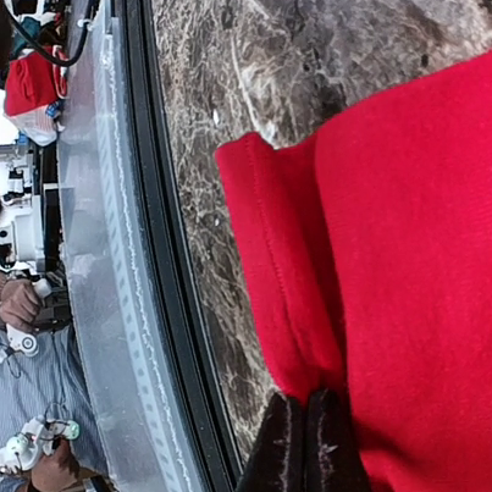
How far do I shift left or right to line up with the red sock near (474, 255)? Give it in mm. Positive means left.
-23

